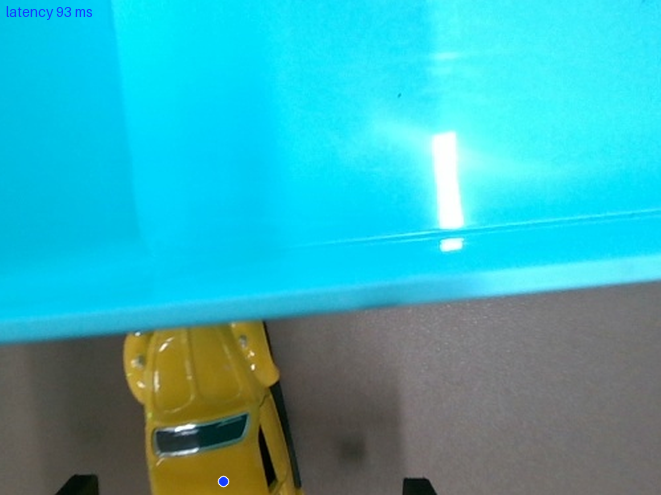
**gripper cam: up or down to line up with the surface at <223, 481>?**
Up

